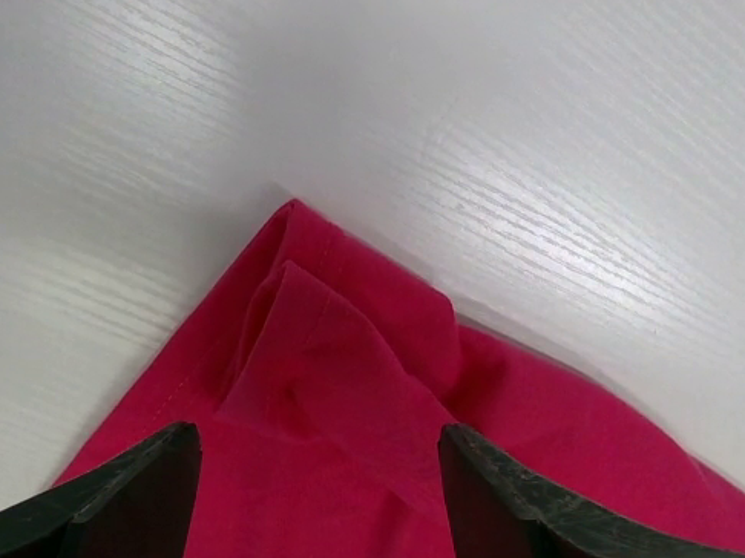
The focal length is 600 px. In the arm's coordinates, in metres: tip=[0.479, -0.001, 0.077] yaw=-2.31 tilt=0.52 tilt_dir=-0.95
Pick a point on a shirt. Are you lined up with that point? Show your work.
Shirt: pixel (330, 359)
Where the gripper would land: (306, 361)
Error right in the picture ≈ 0.008 m
Error up in the picture ≈ 0.000 m
Picture right, in the arm's axes = (cos(yaw), sin(yaw)) = (cos(-2.31), sin(-2.31)) = (-0.674, -0.739)
Picture up, in the arm's axes = (-sin(yaw), cos(yaw)) = (0.739, -0.674)
Move = error right * picture right + error up * picture up = 0.008 * (-0.674, -0.739) + 0.000 * (0.739, -0.674) = (-0.005, -0.006) m
Target = tip + move = (0.479, -0.001) + (-0.005, -0.006) = (0.474, -0.007) m
Distance to move = sqrt((-0.005)^2 + (-0.006)^2) = 0.008 m
Lined up (within 0.02 m)? 0.008 < 0.02, so yes
